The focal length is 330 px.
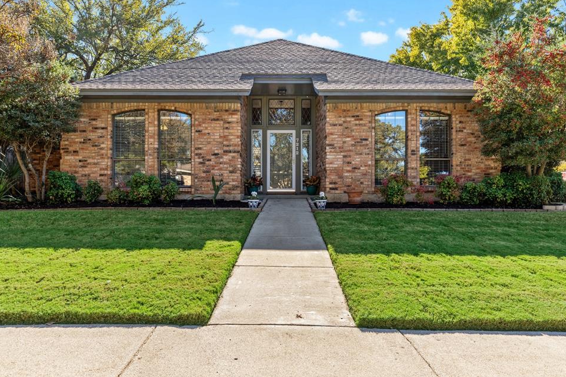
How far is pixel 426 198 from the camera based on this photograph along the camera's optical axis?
9391mm

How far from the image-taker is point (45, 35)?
17.0 meters

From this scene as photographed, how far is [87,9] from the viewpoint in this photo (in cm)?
1770

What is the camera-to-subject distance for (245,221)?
6691 mm

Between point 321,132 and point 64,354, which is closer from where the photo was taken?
point 64,354

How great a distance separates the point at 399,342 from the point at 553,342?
1.26 m

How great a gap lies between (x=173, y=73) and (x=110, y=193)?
443cm

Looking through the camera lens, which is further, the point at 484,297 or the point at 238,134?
the point at 238,134

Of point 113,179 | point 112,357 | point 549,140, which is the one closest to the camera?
point 112,357

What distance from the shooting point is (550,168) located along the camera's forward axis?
35.4 feet

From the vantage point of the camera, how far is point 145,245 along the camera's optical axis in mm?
5016

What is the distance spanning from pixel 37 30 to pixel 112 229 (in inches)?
648

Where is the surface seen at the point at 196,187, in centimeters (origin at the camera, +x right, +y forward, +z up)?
(-254, 950, 4)

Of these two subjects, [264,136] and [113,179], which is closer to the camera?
[113,179]

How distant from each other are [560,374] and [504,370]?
36 cm

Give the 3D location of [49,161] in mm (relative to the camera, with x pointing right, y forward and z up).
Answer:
(-7233, 10056, 826)

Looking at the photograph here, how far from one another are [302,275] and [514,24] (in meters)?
18.7

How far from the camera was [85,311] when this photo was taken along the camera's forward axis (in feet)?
9.70

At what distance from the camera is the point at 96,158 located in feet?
31.1

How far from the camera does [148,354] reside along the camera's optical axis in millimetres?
2412

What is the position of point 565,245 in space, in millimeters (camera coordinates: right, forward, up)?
(4577, 5275, -929)

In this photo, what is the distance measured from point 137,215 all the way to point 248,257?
12.2 ft

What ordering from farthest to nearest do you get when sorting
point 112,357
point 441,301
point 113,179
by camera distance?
point 113,179 → point 441,301 → point 112,357
